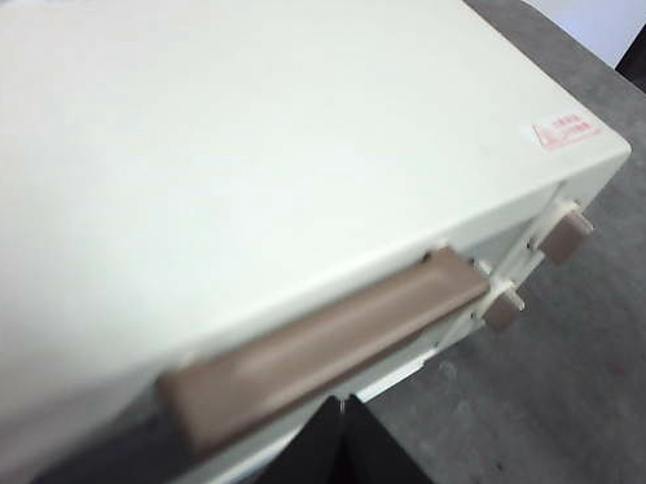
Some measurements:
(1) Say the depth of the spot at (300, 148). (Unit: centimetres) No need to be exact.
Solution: 25 centimetres
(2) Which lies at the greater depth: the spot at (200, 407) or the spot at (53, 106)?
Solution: the spot at (53, 106)
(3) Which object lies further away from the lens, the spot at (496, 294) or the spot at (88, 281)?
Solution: the spot at (496, 294)
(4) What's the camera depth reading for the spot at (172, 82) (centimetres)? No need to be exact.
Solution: 26 centimetres
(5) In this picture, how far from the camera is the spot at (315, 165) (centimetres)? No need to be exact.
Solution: 24 centimetres
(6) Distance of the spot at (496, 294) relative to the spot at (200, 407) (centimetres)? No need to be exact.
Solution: 25 centimetres
